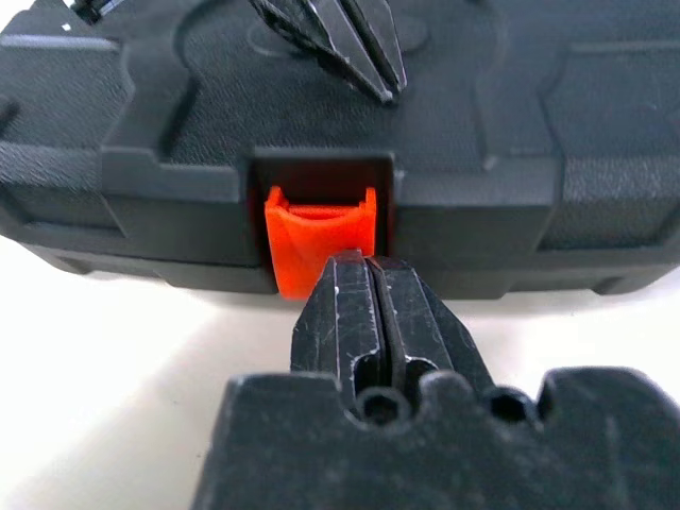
Question: The surface at (528, 336) — depth?
1. 12.8 cm
2. 6.7 cm
3. 46.2 cm
4. 24.3 cm
Answer: 1

Question: How far away from the viewer does the surface at (629, 113) sit?
1. 5.2 cm
2. 10.5 cm
3. 2.6 cm
Answer: 2

Question: The surface at (208, 248) is how far from the camera?
1. 4.9 cm
2. 17.1 cm
3. 11.3 cm
4. 7.4 cm
Answer: 3

Question: What's the straight distance from the surface at (629, 113) over to the surface at (102, 440)?
1. 31.2 cm
2. 17.7 cm
3. 55.2 cm
Answer: 2

Question: Is the surface at (102, 440) more remote from the camera than the surface at (380, 330)?
1. No
2. Yes
Answer: 2

Question: depth of the surface at (328, 277)
1. 16.0 cm
2. 4.5 cm
3. 8.4 cm
Answer: 3

Question: In three-dimensional space, how far apart are the surface at (528, 336) and the surface at (208, 248)?
1. 9.8 cm
2. 17.1 cm
Answer: 1

Question: Quick one: depth of the surface at (442, 221)?
1. 91.6 cm
2. 9.8 cm
3. 20.6 cm
4. 43.5 cm
Answer: 2

